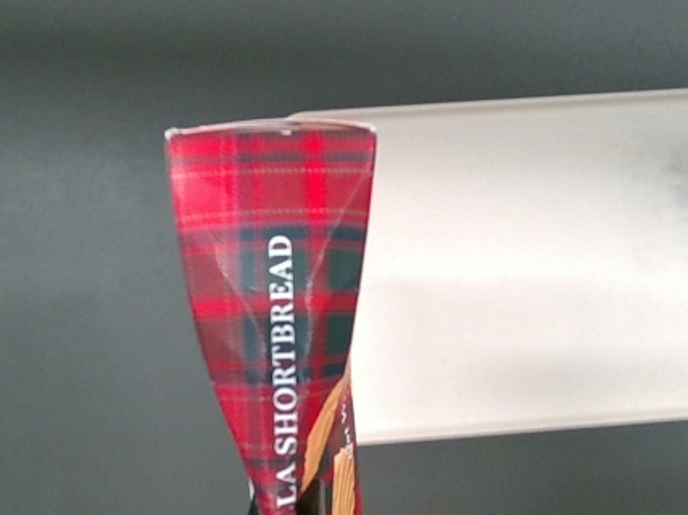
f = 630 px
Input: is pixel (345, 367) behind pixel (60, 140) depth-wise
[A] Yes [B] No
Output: [B] No
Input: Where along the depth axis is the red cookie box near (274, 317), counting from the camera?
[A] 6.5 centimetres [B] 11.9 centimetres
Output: [B] 11.9 centimetres
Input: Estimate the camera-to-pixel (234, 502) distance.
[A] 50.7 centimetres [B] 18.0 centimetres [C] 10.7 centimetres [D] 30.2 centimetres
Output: [A] 50.7 centimetres
